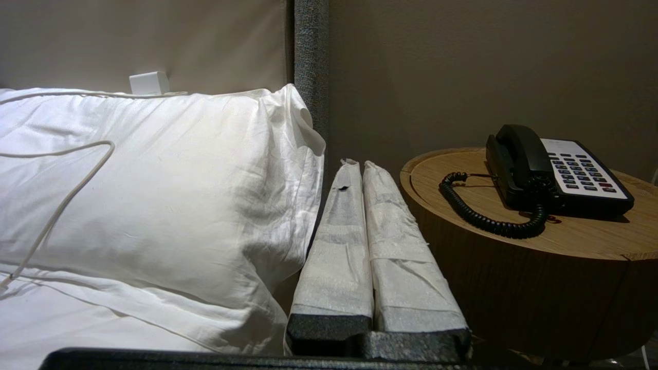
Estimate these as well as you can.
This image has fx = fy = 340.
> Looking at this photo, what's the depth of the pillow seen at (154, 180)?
15 inches
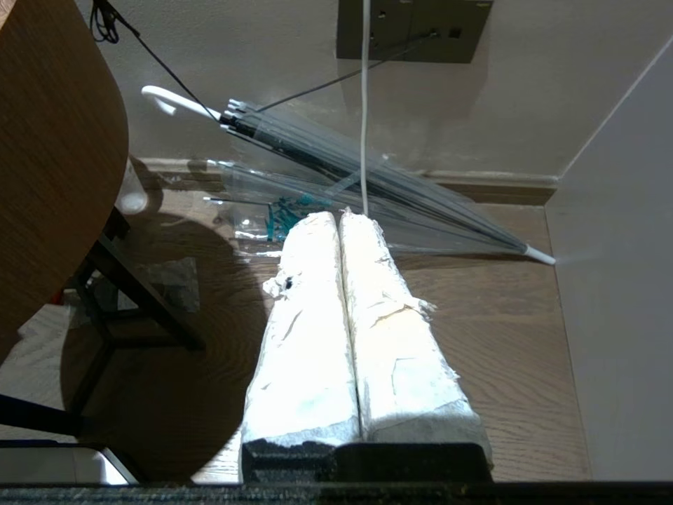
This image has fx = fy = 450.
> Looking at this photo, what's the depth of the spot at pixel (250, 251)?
32 inches
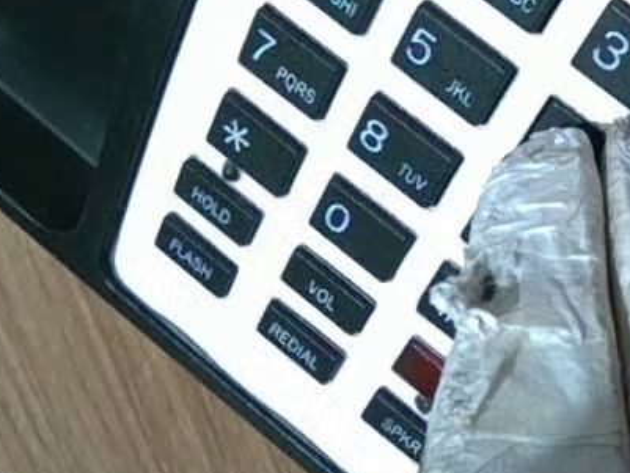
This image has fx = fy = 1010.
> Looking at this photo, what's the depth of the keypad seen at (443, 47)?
5 inches
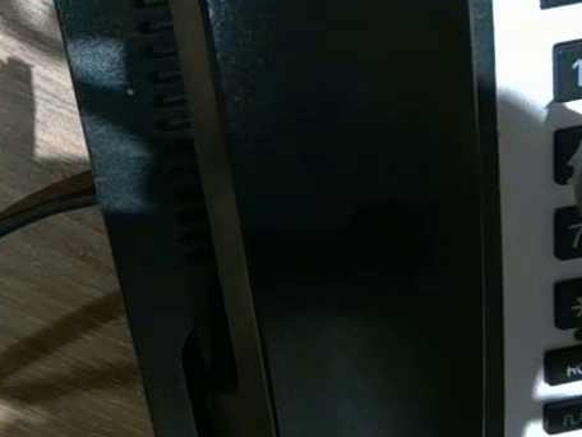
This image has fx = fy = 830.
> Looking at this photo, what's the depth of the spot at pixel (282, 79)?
4 inches
